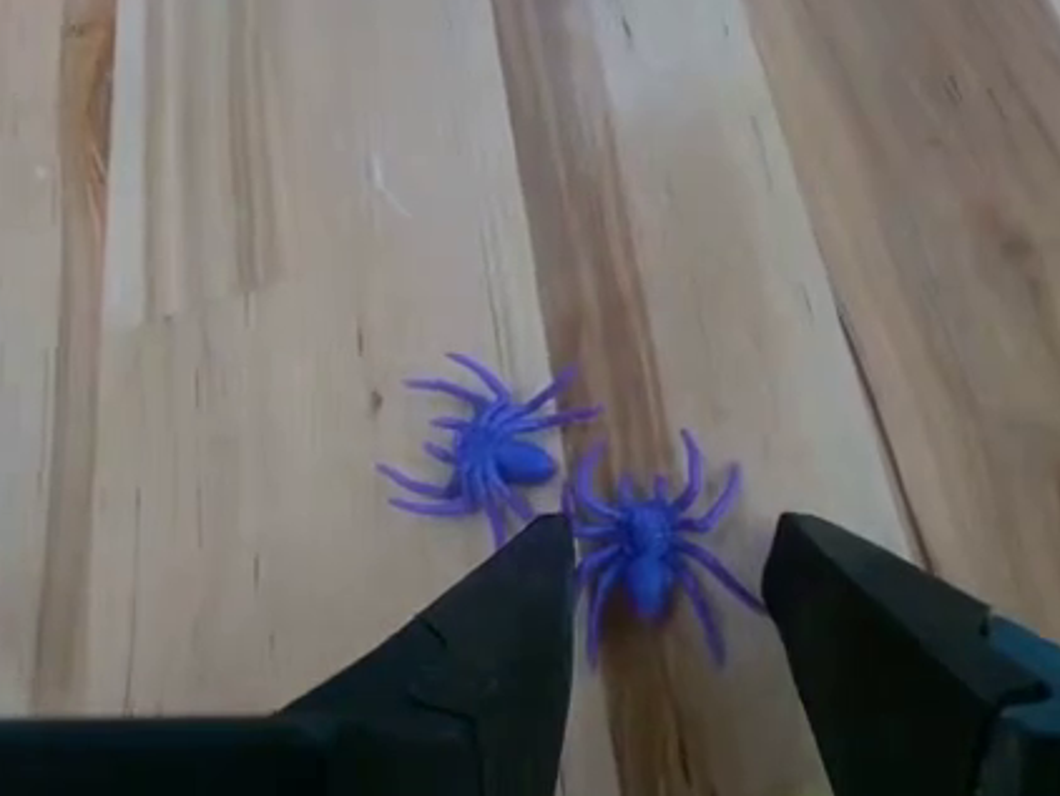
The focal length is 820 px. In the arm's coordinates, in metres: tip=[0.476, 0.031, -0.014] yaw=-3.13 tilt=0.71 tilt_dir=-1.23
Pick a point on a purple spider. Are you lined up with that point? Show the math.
Purple spider: at (493, 460)
Going straight down, the gripper lands at: (700, 548)
Offset right in the image ≈ -0.030 m
Offset up in the image ≈ 0.013 m
Image right, in the arm's axes = (cos(yaw), sin(yaw)) = (cos(-3.13), sin(-3.13)) = (-1.000, -0.012)
Image up, in the arm's axes = (-sin(yaw), cos(yaw)) = (0.012, -1.000)
Move = offset right × image right + offset up × image up = -0.030 × (-1.000, -0.012) + 0.013 × (0.012, -1.000) = (0.030, -0.013) m
Goal = tip + move = (0.476, 0.031) + (0.030, -0.013) = (0.506, 0.018) m
Distance to move = √(0.030² + (-0.013)²) = 0.033 m
Lined up (within 0.02 m)? 0.033 ≥ 0.02, so no
